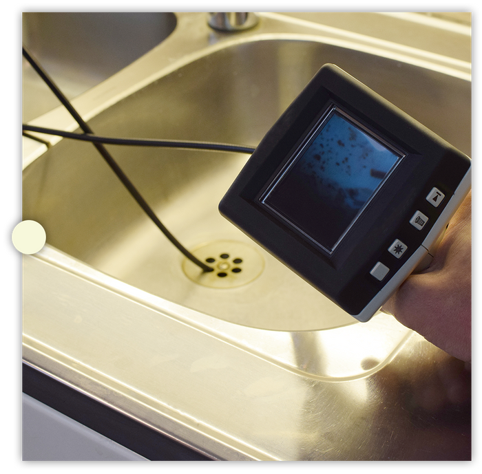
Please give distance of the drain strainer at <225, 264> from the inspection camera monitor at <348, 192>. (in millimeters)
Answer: 258 mm
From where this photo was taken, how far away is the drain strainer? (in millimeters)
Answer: 663 mm
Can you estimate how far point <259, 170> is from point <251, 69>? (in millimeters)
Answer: 304 mm
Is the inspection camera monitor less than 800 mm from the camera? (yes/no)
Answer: yes
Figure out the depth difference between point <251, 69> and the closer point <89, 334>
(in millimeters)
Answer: 259 mm
